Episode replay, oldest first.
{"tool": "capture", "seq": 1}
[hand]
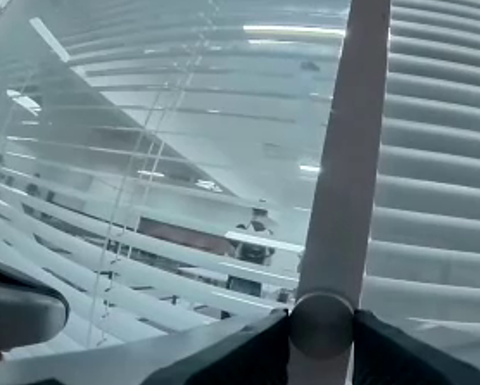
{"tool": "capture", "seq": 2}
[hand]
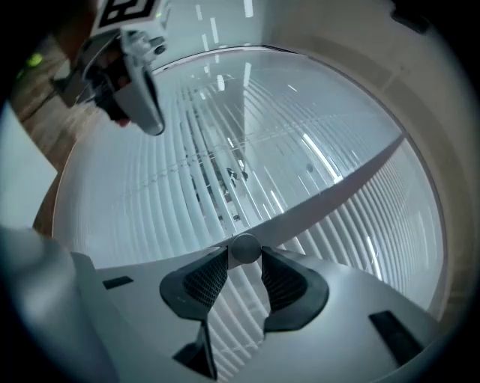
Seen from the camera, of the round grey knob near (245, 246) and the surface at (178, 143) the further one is the surface at (178, 143).
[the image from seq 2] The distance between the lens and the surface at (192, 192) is 164 mm.
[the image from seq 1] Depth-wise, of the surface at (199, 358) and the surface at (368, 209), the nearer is the surface at (199, 358).
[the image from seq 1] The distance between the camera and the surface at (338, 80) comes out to 146 mm.
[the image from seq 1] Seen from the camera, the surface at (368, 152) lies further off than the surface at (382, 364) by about 51 mm.
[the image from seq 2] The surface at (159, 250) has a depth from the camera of 133 mm.
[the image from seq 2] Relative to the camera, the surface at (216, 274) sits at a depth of 88 mm.
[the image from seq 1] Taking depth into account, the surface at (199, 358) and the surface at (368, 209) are 99 mm apart.
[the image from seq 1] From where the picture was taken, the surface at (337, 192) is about 129 mm away.
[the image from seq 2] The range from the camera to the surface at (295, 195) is 155 mm.
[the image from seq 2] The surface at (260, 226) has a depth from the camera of 129 mm.
